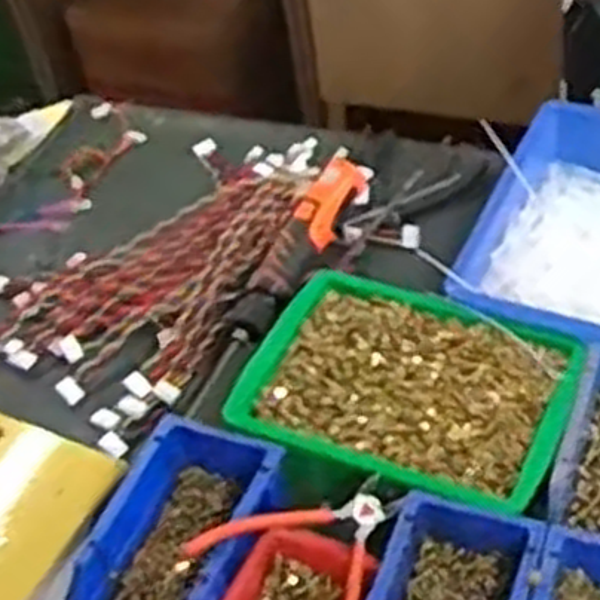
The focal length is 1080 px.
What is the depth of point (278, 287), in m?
0.97
